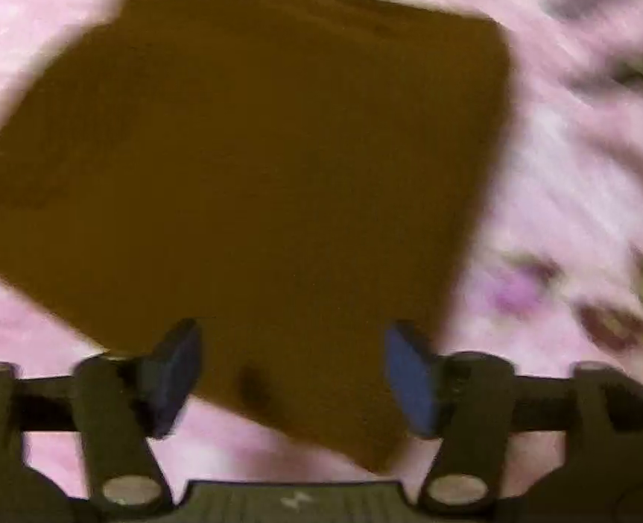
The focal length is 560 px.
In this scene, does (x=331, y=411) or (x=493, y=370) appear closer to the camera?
(x=493, y=370)

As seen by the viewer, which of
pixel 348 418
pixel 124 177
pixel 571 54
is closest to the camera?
pixel 348 418

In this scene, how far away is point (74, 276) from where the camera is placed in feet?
0.91

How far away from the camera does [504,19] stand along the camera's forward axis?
1.220 feet

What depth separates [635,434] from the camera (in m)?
0.07

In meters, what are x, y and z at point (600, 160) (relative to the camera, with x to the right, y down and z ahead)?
(0.180, -0.061, 0.326)

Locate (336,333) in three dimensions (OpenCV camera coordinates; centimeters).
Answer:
(0.7, 3.5, 27.1)

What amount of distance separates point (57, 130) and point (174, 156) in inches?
3.15

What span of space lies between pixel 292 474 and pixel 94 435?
0.18 metres

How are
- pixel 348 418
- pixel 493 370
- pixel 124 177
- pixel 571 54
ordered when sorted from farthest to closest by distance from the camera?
pixel 571 54, pixel 124 177, pixel 348 418, pixel 493 370

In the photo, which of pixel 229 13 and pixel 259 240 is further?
pixel 229 13

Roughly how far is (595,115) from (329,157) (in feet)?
0.63

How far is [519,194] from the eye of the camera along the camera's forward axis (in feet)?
1.02

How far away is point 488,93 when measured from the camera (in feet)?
1.08

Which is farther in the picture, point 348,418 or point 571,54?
point 571,54

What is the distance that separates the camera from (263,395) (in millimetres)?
258

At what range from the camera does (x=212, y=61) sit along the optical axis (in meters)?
0.33

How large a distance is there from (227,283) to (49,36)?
23.2 cm

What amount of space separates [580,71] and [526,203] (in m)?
0.13

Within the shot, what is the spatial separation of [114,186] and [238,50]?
0.12 m

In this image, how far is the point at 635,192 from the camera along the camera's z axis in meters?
0.32

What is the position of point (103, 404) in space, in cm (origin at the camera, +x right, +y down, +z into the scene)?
(-3.5, 2.4, 8.5)

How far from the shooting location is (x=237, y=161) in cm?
30.7
